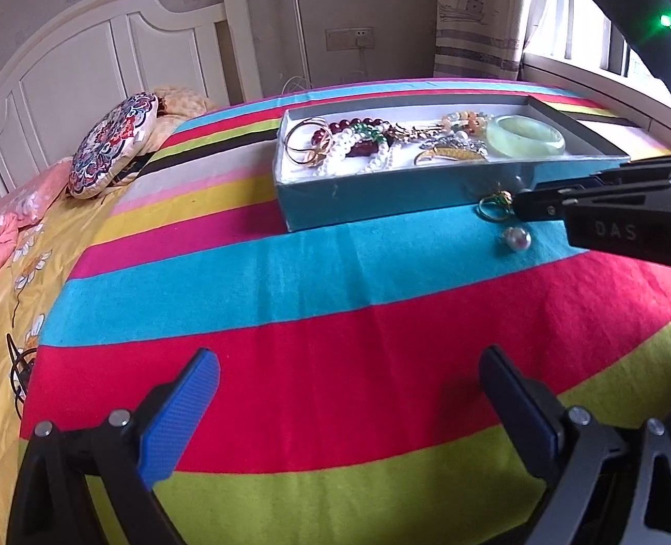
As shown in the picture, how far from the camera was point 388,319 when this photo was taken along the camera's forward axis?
0.459 feet

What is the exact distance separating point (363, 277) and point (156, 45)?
122.7 cm

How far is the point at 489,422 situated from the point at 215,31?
1.242m

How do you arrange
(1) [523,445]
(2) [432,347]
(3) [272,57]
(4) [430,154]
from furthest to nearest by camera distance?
(3) [272,57]
(4) [430,154]
(2) [432,347]
(1) [523,445]

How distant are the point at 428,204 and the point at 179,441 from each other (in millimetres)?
180

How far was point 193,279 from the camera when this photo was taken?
17.5cm

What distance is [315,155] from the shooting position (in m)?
0.247

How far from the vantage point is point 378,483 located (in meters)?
0.091

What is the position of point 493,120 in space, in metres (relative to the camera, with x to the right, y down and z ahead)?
(0.149, -0.144, 0.250)

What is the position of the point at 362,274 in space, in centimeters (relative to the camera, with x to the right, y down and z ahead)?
(1.4, 0.1, 16.2)

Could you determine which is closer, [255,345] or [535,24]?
[255,345]

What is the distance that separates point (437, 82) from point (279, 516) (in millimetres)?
605

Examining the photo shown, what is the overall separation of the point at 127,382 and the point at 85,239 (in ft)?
2.094

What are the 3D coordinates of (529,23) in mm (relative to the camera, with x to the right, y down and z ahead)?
(490, -634, 507)

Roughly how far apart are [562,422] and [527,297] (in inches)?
3.42

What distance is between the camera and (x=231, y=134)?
0.365 metres

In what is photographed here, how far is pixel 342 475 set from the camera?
0.094 meters

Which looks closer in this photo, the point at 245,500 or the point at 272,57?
the point at 245,500

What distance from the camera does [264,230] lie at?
0.656 feet

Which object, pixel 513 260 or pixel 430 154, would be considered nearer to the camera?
pixel 513 260

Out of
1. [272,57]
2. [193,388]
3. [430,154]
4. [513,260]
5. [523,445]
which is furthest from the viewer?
[272,57]

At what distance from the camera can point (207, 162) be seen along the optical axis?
0.306 m

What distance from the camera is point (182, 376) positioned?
3.64 inches
